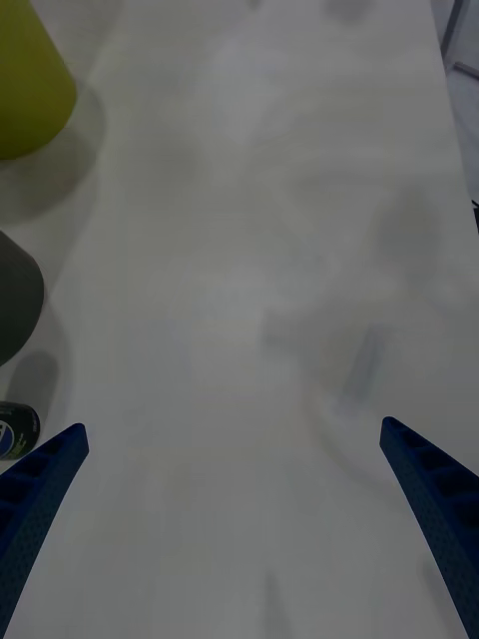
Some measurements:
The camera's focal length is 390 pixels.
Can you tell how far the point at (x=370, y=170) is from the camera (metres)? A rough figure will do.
0.38m

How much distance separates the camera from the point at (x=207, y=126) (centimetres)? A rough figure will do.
43cm

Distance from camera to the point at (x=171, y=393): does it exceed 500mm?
nope

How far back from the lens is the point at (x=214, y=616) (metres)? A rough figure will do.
0.29m

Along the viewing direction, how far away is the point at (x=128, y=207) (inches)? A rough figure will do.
17in

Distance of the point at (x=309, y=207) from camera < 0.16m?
nope

